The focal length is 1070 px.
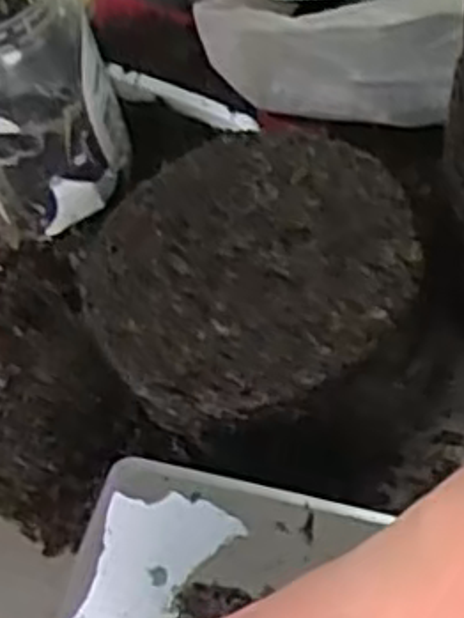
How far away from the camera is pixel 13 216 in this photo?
0.867 meters

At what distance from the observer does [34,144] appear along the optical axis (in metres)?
0.783

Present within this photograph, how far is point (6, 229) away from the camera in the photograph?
35.51 inches

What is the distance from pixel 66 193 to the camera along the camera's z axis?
0.826m

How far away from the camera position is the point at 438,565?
37.1 cm

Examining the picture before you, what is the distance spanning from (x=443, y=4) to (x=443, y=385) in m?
0.258

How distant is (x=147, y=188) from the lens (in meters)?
0.709

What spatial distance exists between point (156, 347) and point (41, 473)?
15.8 cm

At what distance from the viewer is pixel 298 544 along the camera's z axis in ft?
1.757

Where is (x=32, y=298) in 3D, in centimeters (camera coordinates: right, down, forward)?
(-14.2, -0.6, 80.3)

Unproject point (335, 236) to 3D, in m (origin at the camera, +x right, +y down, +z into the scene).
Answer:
(0.063, -0.043, 0.660)

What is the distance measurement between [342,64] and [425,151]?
0.328 ft

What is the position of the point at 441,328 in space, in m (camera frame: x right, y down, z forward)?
(0.155, 0.014, 0.788)

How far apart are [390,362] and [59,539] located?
10.85 inches

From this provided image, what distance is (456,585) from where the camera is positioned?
365mm

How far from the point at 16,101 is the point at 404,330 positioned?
31.0 centimetres

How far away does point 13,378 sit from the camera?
0.752m
